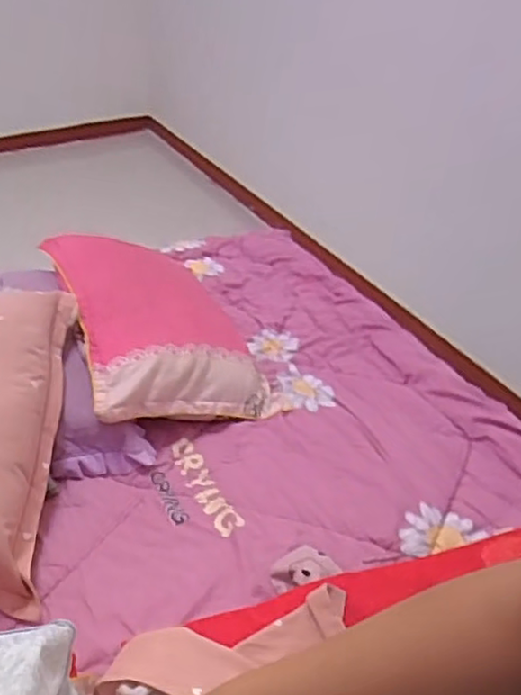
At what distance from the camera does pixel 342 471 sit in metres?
1.17

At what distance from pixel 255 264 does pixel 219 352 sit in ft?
1.70

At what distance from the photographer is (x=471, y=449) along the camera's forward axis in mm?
1203

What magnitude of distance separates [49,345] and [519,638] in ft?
3.04

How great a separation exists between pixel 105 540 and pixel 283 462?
346mm

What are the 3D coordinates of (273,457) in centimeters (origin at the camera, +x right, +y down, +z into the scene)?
(1.7, 20.0, 118.6)

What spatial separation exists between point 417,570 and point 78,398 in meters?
0.61

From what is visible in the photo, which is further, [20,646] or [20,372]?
[20,372]

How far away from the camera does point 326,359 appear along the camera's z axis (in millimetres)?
1423

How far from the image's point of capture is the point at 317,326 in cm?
150.6

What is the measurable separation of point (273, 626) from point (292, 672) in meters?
0.45

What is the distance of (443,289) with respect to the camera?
2.06 metres

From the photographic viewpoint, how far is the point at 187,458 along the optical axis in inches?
46.11

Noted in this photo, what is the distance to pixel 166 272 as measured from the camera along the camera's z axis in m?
1.53

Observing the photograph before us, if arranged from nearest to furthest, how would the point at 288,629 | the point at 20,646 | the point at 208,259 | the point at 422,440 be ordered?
the point at 20,646 → the point at 288,629 → the point at 422,440 → the point at 208,259

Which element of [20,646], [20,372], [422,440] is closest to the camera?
[20,646]

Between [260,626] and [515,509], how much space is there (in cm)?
47.2

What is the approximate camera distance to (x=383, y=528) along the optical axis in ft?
3.49

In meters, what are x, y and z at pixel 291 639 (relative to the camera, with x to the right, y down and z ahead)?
(0.039, 0.368, 0.810)

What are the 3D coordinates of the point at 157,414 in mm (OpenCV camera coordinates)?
(-186, 123, 1168)

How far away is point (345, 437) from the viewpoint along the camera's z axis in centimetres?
123.6

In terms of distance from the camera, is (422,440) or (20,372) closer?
(20,372)
